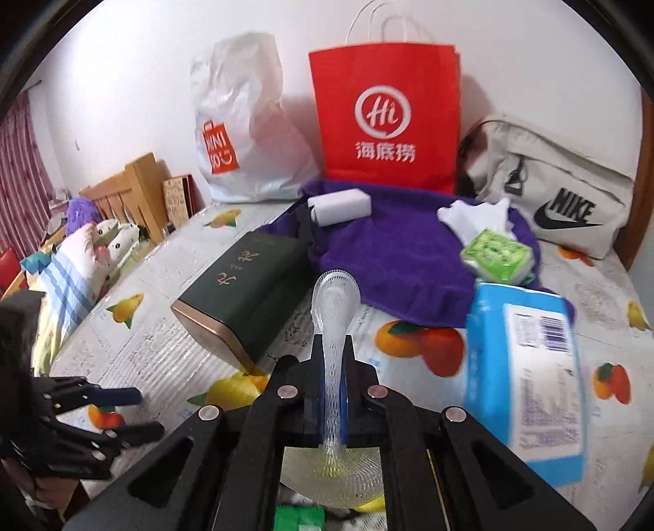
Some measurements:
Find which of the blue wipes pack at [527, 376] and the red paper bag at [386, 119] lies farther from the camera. The farther one is the red paper bag.
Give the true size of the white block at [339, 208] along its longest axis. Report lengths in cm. Probably 8.7 centimetres.
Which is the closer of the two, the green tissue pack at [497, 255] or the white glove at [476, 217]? That's the green tissue pack.
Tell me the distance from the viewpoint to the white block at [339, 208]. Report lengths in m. Around 0.336 metres.
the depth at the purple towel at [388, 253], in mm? Roughly 298 millimetres from the viewpoint.
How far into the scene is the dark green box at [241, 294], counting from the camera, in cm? Somewhere near 19.0 centimetres.
